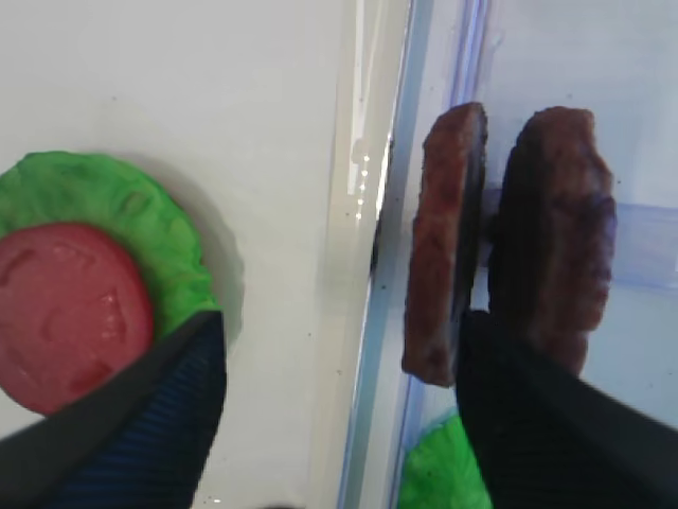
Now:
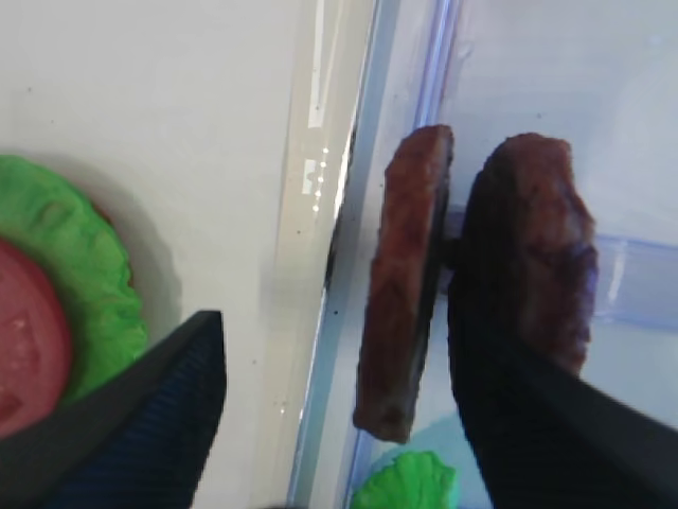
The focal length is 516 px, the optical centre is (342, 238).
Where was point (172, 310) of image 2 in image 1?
[236, 287]
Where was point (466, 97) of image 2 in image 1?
[499, 81]
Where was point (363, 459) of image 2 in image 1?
[414, 425]
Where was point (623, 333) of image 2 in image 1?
[662, 300]
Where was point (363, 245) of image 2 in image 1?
[407, 224]
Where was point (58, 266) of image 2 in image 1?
[140, 249]
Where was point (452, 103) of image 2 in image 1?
[486, 88]
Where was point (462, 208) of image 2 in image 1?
[499, 184]
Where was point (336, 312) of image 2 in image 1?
[383, 287]
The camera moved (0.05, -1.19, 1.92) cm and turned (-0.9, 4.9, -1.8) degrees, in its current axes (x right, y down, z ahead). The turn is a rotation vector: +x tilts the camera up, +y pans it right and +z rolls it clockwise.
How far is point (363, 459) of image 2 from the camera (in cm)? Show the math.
In image 1: (414, 425)
Lens distortion: small
Without the rotation = (414, 425) rotated by (0.9, -4.9, 1.8) degrees = (363, 416)
Disparity in y = 416 − 459 = -43 px
Pixels from centre = 416 − 238 = 178 px
Depth = (focal length × move down − pixels from centre × move ahead) / disparity = (516 × (-1.19) − 178 × 1.92) / (-43) = (-614.04 − 341.76) / (-43) = -955.8 / (-43) = 22.2 cm
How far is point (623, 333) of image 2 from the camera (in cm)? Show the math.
In image 1: (662, 300)
Lens distortion: small
Without the rotation = (662, 300) rotated by (0.9, -4.9, 1.8) degrees = (601, 298)
Disparity in y = 298 − 333 = -35 px
Pixels from centre = 298 − 238 = 60 px
Depth = (focal length × move down − pixels from centre × move ahead) / disparity = (516 × (-1.19) − 60 × 1.92) / (-35) = (-614.04 − 115.2) / (-35) = -729.24 / (-35) = 20.8 cm
